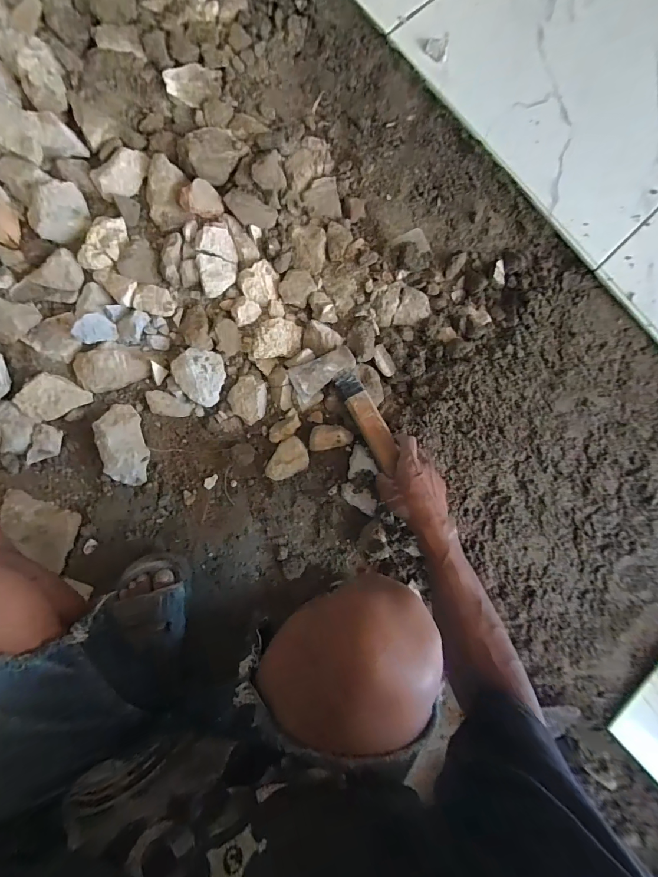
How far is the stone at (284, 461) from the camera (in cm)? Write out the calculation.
Endpoints: (264, 474), (307, 450)
Real size: about 7.8 cm
Size in the image = sqrt((307 - 264)^2 + (474 - 450)^2) = 49 px
Focal length: about 390 px
Depth = focal length * real size / size in the image = 390 * 7.8 / 49 = 62.1 cm
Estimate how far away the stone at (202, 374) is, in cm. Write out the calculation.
Endpoints: (204, 350), (204, 408)
Real size: about 9.0 cm
Size in the image = 408 - 350 = 58 px
Depth = focal length * real size / size in the image = 390 * 9.0 / 58 = 60.5 cm
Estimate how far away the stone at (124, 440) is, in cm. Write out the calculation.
Endpoints: (113, 404), (135, 486)
Real size: about 12.7 cm
Size in the image = sqrt((135 - 113)^2 + (486 - 404)^2) = 85 px
Depth = focal length * real size / size in the image = 390 * 12.7 / 85 = 58.3 cm
